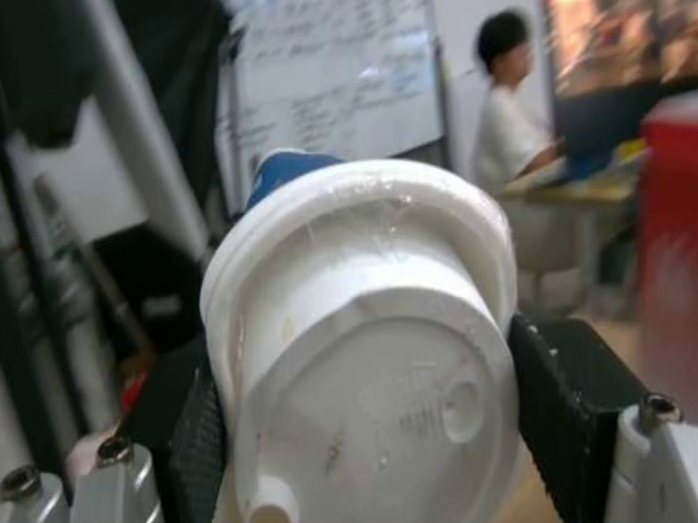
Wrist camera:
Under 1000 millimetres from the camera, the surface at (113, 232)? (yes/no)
no
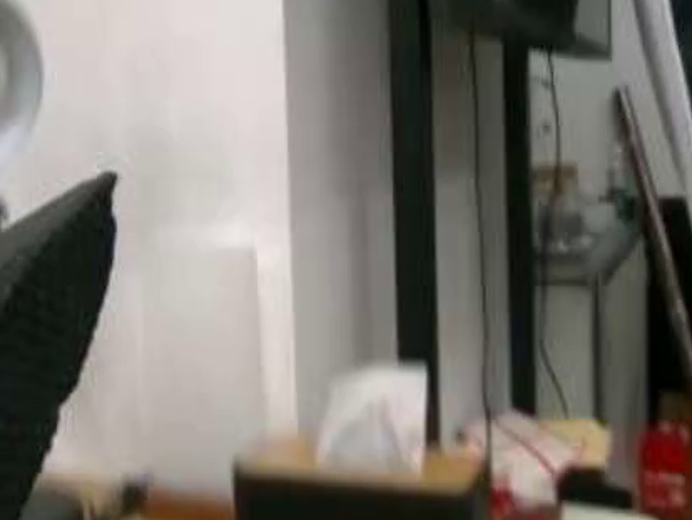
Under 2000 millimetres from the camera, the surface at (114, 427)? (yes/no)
yes
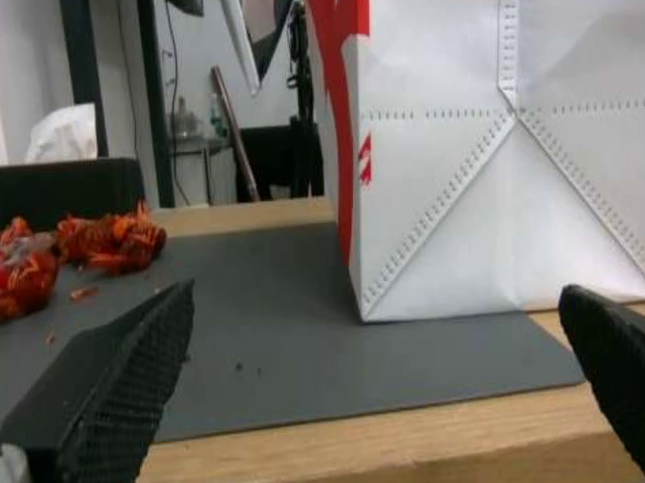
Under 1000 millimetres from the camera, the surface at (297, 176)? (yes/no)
no
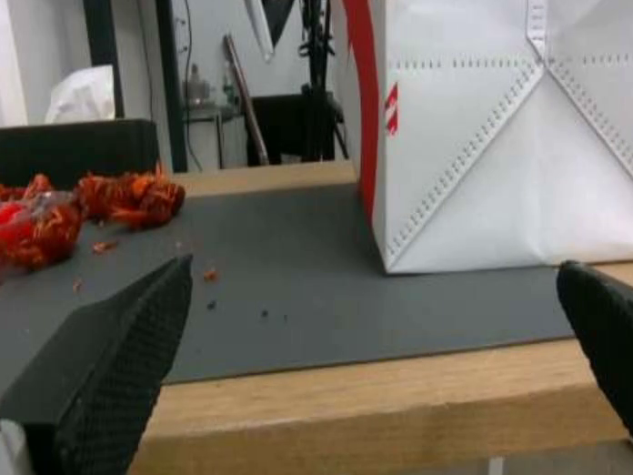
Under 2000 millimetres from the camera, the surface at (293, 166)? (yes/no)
yes
